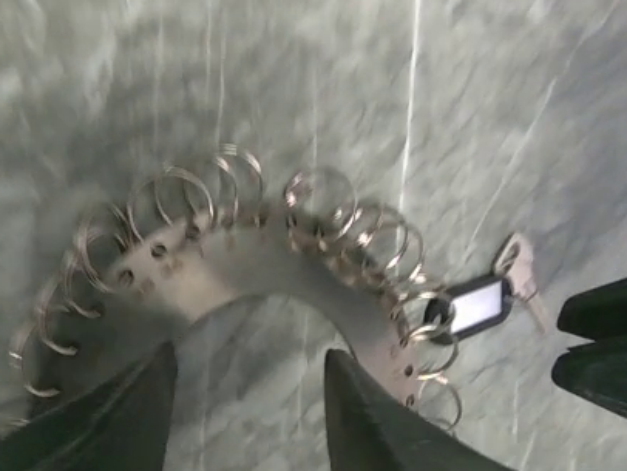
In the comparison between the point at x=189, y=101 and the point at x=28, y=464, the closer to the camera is the point at x=28, y=464.
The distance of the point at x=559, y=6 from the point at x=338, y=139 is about 134mm.
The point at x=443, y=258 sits 234mm from the camera.
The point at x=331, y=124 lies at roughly 199mm from the camera.
